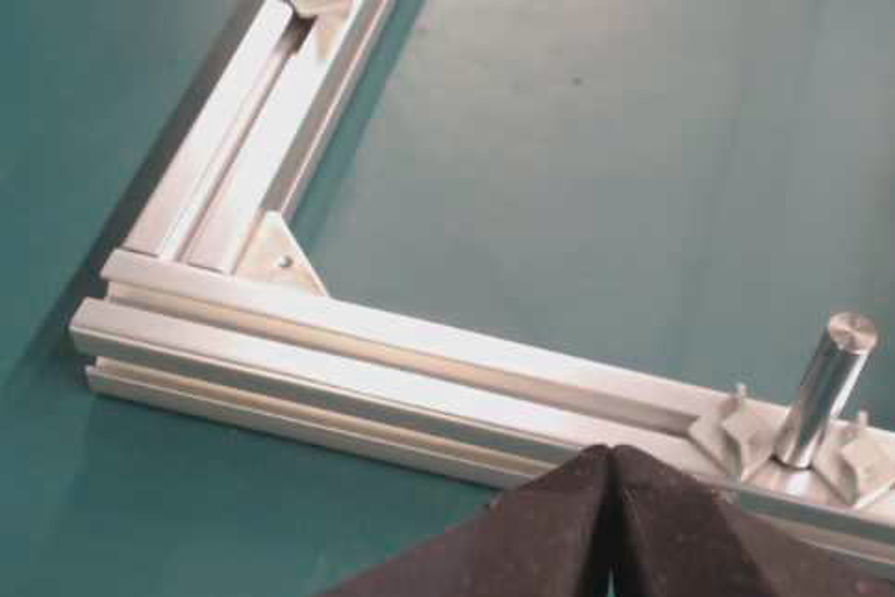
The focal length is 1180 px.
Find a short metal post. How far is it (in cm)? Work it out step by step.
Location: (849, 334)
Edge pixels: (802, 379), (845, 400)
Size in the image = sqrt((845 - 802)^2 + (400 - 379)^2) = 48 px
Actual size: about 1.2 cm
Distance from the camera = focal length * actual size / size in the image = 1180 * 1.2 / 48 = 29.5 cm
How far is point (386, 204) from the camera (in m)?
0.39
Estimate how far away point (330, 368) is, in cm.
32.2
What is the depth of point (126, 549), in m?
0.31
